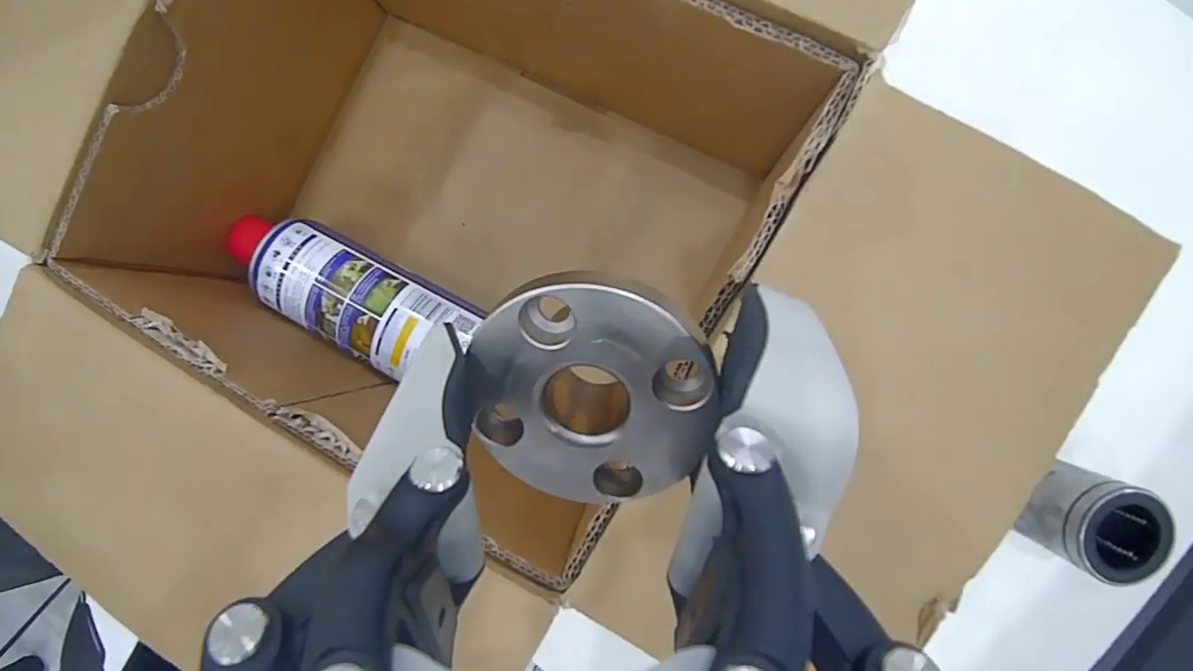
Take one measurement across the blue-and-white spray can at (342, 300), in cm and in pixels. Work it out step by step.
Actual size ≈ 5.9 cm
Endpoints: (323, 339), (368, 252)
Size in pixels = sqrt((368 - 323)^2 + (339 - 252)^2) = 98 px
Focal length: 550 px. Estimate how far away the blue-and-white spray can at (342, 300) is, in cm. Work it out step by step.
Distance from the camera = focal length * actual size / size in pixels = 550 * 5.9 / 98 = 33.1 cm
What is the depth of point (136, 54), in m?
0.252
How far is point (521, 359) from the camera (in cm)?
11.7
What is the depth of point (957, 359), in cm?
18.6
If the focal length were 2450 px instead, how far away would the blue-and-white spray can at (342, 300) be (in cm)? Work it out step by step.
Distance from the camera = focal length * actual size / size in pixels = 2450 * 5.9 / 98 = 147.5 cm
